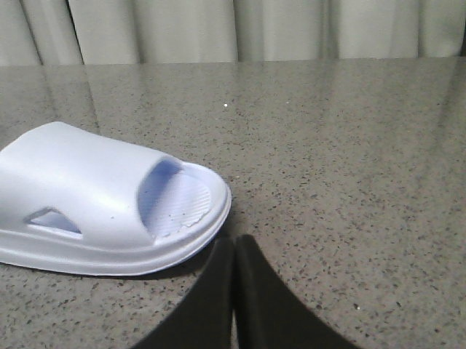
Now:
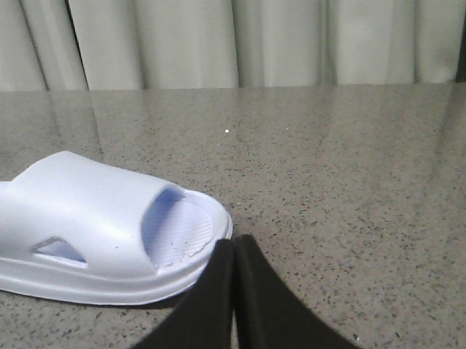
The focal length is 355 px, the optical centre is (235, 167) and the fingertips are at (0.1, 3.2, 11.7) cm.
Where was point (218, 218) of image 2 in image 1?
[217, 191]
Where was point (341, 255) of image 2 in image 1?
[341, 227]
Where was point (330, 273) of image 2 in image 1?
[331, 244]
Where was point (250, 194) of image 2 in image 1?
[250, 167]
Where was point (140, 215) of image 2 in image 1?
[136, 186]
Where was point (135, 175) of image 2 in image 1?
[130, 147]
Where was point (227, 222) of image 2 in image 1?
[226, 195]
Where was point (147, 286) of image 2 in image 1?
[144, 257]
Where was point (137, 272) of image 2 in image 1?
[133, 243]
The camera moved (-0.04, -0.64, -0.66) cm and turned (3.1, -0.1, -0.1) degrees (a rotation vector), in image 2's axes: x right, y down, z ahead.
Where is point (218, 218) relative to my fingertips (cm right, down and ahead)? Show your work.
Same point in image 1: (217, 191)
Lens distortion: small
With the camera's turn undone = (217, 191) rotated by (-3.1, 0.1, 0.1) degrees = (217, 210)
Shift in y = 210 - 218 = -8 px, too small to triangulate
Depth ≈ 22.4 cm
Right of the camera = (x - centre x) * depth / focal length = (218 - 235) * 22.4 / 355 = -1.1 cm
Down from the camera = (y - centre y) * depth / focal length = (218 - 167) * 22.4 / 355 = 3.2 cm
From the fingertips = (right, down, depth) - fingertips = (-1.1, 3.2, 22.4) - (0.1, 3.2, 11.7) = (-1.2, 0.0, 10.7) cm
Would the fingertips close on that exact spot? no
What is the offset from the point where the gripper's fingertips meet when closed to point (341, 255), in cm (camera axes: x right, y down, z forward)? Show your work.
Same point in image 1: (341, 227)
Lens distortion: small
With the camera's turn undone = (341, 227) rotated by (-3.1, 0.1, 0.1) degrees = (343, 247)
Shift in y = 247 - 255 = -8 px, too small to triangulate
Depth ≈ 22.8 cm
Right of the camera = (x - centre x) * depth / focal length = (341 - 235) * 22.8 / 355 = 6.8 cm
Down from the camera = (y - centre y) * depth / focal length = (255 - 167) * 22.8 / 355 = 5.7 cm
From the fingertips = (right, down, depth) - fingertips = (6.8, 5.7, 22.8) - (0.1, 3.2, 11.7) = (6.7, 2.5, 11.1) cm
Would the fingertips close on that exact spot? no
